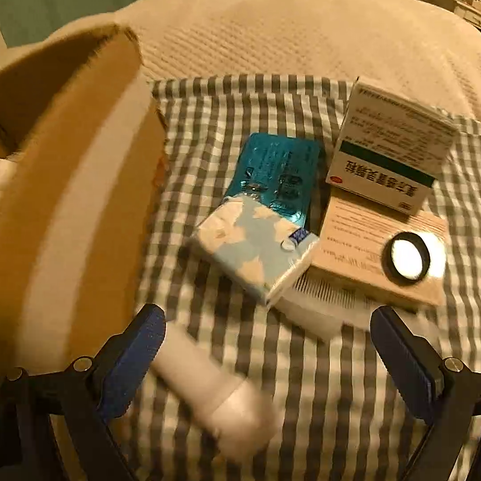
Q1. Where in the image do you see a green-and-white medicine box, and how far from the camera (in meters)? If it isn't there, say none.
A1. (388, 150), 0.159 m

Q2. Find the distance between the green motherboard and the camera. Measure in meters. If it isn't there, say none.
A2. none

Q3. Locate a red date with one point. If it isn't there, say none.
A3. none

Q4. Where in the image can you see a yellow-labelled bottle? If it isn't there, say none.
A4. none

